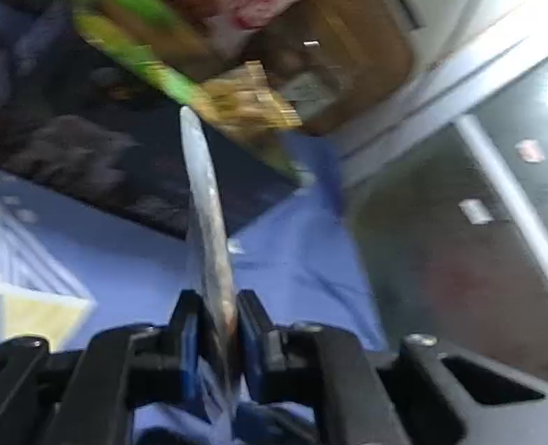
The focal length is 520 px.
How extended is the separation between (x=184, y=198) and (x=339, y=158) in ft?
1.701

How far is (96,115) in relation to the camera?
0.725 feet

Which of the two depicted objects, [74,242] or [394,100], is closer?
[74,242]

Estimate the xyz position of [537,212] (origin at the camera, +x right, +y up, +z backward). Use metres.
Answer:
(0.360, 0.007, -0.645)

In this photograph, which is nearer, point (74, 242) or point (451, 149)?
point (74, 242)

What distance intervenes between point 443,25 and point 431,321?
0.413 metres

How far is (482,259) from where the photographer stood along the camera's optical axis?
0.672 meters

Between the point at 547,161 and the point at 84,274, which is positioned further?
the point at 547,161

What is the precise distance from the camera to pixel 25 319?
0.633 feet

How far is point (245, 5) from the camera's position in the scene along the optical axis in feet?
1.353

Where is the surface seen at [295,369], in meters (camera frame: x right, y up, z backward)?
(0.004, -0.028, -0.097)

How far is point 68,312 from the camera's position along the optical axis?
8.56 inches

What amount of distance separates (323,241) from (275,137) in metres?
0.244

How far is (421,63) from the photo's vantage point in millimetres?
732

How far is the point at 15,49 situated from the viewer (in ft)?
0.686

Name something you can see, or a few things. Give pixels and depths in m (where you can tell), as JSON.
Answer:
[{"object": "clear snack packet", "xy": [208, 219]}, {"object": "box", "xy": [86, 121], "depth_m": 0.221}]

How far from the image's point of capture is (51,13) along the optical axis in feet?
0.654

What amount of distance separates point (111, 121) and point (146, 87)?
0.024m
